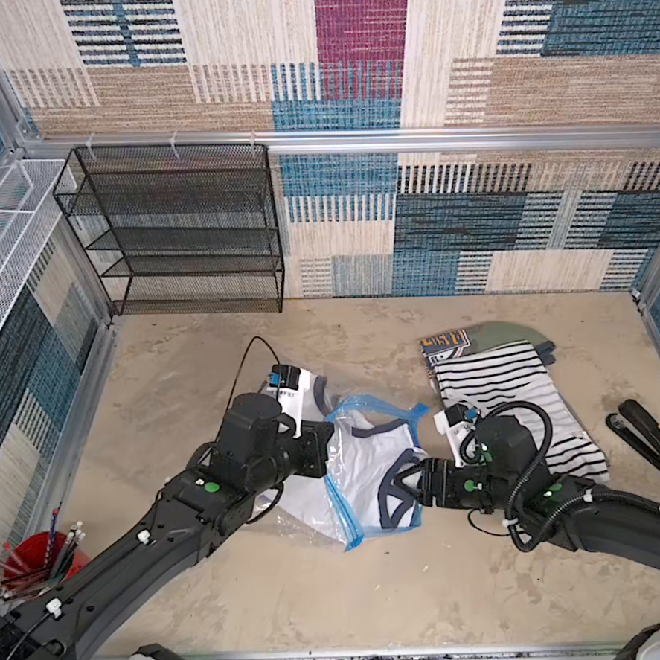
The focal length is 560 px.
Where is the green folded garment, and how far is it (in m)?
(475, 338), 1.123 m
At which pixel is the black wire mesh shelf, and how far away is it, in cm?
(159, 228), 111.8 cm
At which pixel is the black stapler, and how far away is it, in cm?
(632, 421), 98.7 cm
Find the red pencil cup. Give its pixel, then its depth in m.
(31, 562), 0.784 m
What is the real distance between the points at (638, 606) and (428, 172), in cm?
78.8
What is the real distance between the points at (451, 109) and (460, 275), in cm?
37.9
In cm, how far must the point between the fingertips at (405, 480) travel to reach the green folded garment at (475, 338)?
38.1
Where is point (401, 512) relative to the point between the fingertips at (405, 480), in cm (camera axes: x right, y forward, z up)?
-0.6, 0.8, -5.1
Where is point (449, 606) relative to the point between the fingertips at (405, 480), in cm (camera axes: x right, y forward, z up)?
6.2, -2.6, -18.2
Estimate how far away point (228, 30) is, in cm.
83.0
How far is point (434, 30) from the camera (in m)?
0.836
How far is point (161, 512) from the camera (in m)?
0.564
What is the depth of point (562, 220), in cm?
113.0
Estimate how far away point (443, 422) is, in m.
0.826
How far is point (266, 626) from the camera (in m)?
0.822
